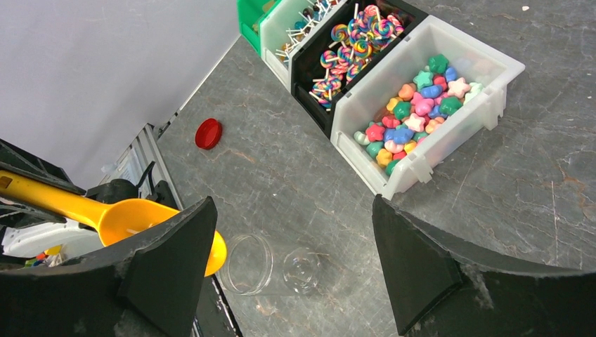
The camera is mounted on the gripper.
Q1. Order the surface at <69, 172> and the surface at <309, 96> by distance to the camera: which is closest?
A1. the surface at <309, 96>

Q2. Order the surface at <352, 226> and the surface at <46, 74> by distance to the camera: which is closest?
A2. the surface at <352, 226>

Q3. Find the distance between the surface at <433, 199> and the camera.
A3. approximately 13.5 in

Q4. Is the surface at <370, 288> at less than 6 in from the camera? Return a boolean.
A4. false

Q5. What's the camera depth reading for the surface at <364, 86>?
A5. approximately 13.9 in

